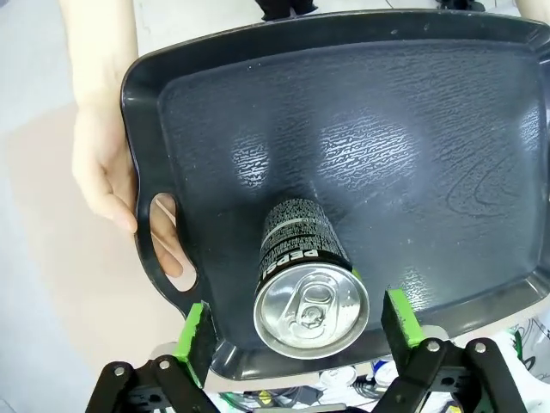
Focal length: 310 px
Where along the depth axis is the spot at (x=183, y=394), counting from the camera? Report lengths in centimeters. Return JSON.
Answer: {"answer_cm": 8.6}
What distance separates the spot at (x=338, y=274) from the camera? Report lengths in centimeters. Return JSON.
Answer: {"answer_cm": 14.5}
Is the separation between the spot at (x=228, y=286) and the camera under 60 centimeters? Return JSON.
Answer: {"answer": true}
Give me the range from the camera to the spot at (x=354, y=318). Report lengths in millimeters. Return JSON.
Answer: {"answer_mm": 147}
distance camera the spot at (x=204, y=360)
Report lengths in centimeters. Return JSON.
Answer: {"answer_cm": 12.2}
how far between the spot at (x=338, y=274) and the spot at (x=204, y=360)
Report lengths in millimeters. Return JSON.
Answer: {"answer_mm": 73}
